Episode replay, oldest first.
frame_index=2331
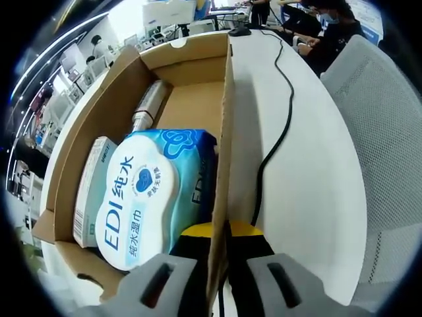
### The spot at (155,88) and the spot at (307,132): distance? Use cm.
23.1

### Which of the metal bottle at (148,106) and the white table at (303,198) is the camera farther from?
metal bottle

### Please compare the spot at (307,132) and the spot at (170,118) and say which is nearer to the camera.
spot at (307,132)

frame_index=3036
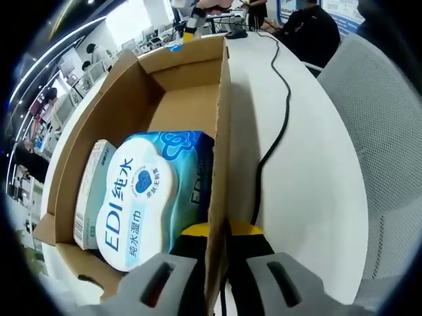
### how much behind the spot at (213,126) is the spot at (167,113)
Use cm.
2.7

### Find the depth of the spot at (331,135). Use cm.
14.2

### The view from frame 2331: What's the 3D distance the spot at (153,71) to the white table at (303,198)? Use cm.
28.4

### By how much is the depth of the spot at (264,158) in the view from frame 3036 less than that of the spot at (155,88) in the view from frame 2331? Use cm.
4.4

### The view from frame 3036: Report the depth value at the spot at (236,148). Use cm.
15.4

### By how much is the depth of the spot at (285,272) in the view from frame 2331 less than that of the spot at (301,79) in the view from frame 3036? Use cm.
16.2

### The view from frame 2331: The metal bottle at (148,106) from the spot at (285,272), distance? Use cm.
22.5

